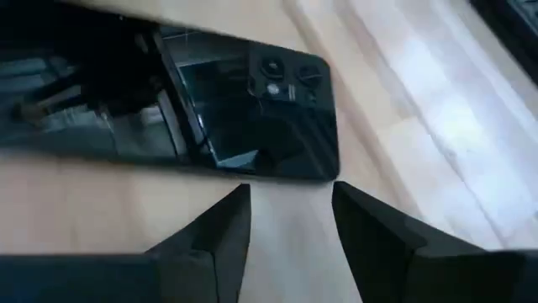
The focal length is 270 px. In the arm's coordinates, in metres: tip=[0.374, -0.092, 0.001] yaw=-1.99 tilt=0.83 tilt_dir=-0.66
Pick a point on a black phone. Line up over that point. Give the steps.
Black phone: pixel (129, 89)
Where the gripper would land: (283, 206)
Error right in the picture ≈ -0.070 m
Error up in the picture ≈ 0.042 m
Picture right, in the arm's axes = (cos(yaw), sin(yaw)) = (cos(-1.99), sin(-1.99)) = (-0.407, -0.913)
Picture up, in the arm's axes = (-sin(yaw), cos(yaw)) = (0.913, -0.407)
Move = error right × picture right + error up × picture up = -0.070 × (-0.407, -0.913) + 0.042 × (0.913, -0.407) = (0.067, 0.047) m
Target = tip + move = (0.374, -0.092) + (0.067, 0.047) = (0.441, -0.045) m
Length of the move = √(0.067² + 0.047²) = 0.082 m
Lined up already (within 0.02 m)? 0.082 ≥ 0.02, so no
